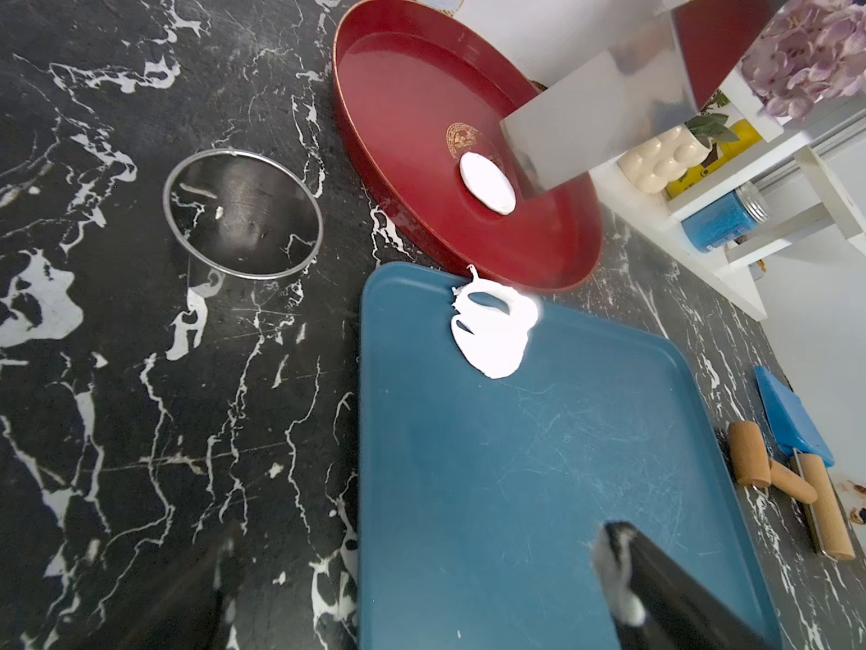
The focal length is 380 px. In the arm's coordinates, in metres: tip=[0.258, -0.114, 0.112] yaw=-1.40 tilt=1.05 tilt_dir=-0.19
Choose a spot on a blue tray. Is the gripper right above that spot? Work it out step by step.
Blue tray: at (481, 467)
Going straight down, the gripper lands at: (306, 541)
Error right in the image ≈ 0.102 m
Error up in the image ≈ 0.037 m
Image right, in the arm's axes = (cos(yaw), sin(yaw)) = (cos(-1.40), sin(-1.40)) = (0.170, -0.985)
Image up, in the arm's axes = (-sin(yaw), cos(yaw)) = (0.985, 0.170)
Move = error right × image right + error up × image up = 0.102 × (0.170, -0.985) + 0.037 × (0.985, 0.170) = (0.054, -0.094) m
Goal = tip + move = (0.258, -0.114) + (0.054, -0.094) = (0.312, -0.208) m
Distance to move = √(0.054² + (-0.094)²) = 0.108 m
Lined up (within 0.02 m)? 0.108 ≥ 0.02, so no
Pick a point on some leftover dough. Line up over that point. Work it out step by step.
Leftover dough: at (494, 337)
Going straight down, the gripper lands at: (306, 541)
Error right in the image ≈ 0.117 m
Error up in the image ≈ 0.123 m
Image right, in the arm's axes = (cos(yaw), sin(yaw)) = (cos(-1.40), sin(-1.40)) = (0.170, -0.985)
Image up, in the arm's axes = (-sin(yaw), cos(yaw)) = (0.985, 0.170)
Move = error right × image right + error up × image up = 0.117 × (0.170, -0.985) + 0.123 × (0.985, 0.170) = (0.141, -0.094) m
Goal = tip + move = (0.258, -0.114) + (0.141, -0.094) = (0.399, -0.208) m
Distance to move = √(0.141² + (-0.094)²) = 0.169 m
Lined up before moving (within 0.02 m)? 0.169 ≥ 0.02, so no
